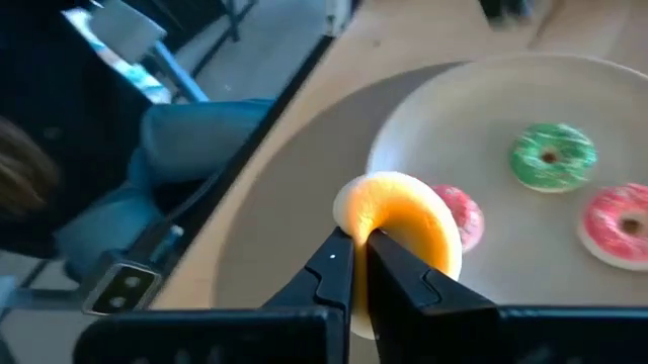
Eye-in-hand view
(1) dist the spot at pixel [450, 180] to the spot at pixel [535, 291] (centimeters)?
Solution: Around 9.1 cm.
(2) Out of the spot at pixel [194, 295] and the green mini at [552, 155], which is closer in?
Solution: The green mini at [552, 155].
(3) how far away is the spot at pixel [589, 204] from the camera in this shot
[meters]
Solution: Around 0.195 m.
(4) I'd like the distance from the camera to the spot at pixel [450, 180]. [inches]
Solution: Around 9.7 in.
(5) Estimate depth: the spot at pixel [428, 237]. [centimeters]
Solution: Around 10.5 cm.
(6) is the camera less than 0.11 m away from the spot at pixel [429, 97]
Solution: No.
